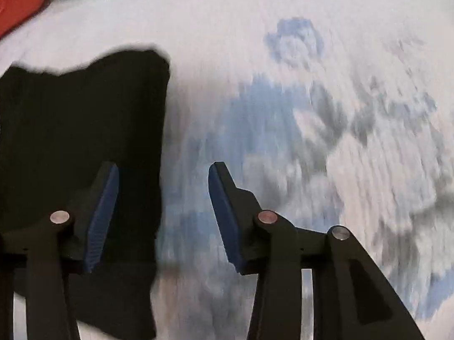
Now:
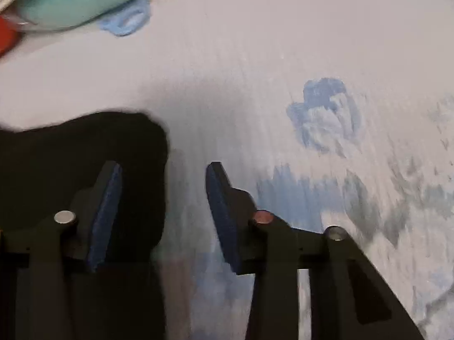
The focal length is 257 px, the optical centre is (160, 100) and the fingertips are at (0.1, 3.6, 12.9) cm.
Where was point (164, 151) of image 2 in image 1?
[166, 80]
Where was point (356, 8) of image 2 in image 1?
out of view
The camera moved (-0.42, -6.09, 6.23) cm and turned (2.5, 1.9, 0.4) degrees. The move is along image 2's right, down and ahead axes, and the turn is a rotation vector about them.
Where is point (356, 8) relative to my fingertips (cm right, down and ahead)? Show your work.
In image 1: out of view, so can't triangulate
Depth by eye: about 21.0 cm
Right of the camera: about 21.8 cm
Down from the camera: about -10.2 cm
From the fingertips = (right, down, depth) - fingertips = (21.8, -10.2, 21.0) - (0.1, 3.6, 12.9) = (21.7, -13.8, 8.1) cm
If I closed now, would that point be between the fingertips? no
